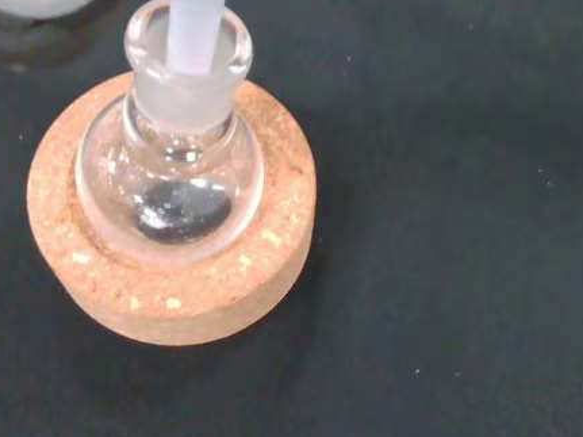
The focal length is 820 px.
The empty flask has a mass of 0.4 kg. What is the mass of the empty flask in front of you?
0.4 kg

What's nearer the camera in this picture, point column 230, row 127 or point column 14, row 180?
Point column 230, row 127

How far away from the viewer does the round-bottom flask seen at column 169, row 177 sit?
21.3 cm

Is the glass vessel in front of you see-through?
Yes, it is.

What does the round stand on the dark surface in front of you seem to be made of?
It seems to be made of cork.

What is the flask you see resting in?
A cork ring.

